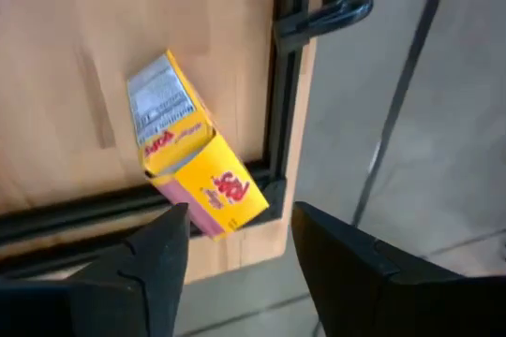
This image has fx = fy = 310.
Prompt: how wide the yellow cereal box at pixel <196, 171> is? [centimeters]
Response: The yellow cereal box at pixel <196, 171>: about 3.8 cm.

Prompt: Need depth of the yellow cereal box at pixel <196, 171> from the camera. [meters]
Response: 0.142 m, roughly.

